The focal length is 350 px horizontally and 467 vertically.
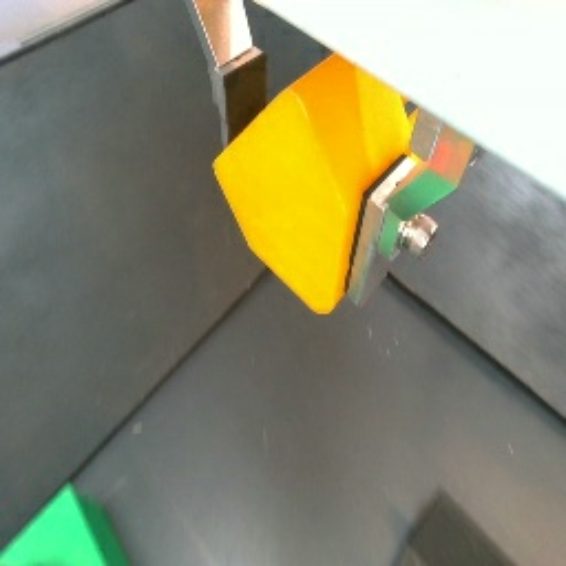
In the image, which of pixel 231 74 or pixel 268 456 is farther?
pixel 268 456

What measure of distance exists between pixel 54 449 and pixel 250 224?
21.8 cm

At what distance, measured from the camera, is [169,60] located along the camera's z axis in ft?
0.966

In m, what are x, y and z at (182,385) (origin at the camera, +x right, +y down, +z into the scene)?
(-0.083, 0.067, 0.306)

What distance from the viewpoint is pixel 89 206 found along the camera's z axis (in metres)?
0.266

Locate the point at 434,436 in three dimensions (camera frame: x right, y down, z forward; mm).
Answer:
(131, 94, 286)

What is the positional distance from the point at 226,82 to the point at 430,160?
0.089 m

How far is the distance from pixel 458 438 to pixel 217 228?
24.9cm

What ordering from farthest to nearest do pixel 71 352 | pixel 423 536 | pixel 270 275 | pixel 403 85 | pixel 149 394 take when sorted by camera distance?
pixel 270 275
pixel 149 394
pixel 71 352
pixel 423 536
pixel 403 85

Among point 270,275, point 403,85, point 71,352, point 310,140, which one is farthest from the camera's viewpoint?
point 270,275

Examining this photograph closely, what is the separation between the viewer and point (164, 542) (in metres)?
0.252

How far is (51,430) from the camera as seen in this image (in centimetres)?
25.8

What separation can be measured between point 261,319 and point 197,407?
86 millimetres

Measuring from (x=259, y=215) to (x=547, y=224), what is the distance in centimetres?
27.3

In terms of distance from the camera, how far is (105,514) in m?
0.258

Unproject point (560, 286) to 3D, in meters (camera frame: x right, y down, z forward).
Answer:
(0.235, 0.001, 0.283)

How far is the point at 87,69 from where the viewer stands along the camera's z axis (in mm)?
263

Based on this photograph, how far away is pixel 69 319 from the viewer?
0.261 metres

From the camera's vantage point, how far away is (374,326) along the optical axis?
1.091ft

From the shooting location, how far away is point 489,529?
0.837 ft

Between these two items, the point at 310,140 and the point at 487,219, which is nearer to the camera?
the point at 310,140

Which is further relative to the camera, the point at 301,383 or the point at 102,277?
the point at 301,383

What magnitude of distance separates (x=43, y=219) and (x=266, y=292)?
193 mm
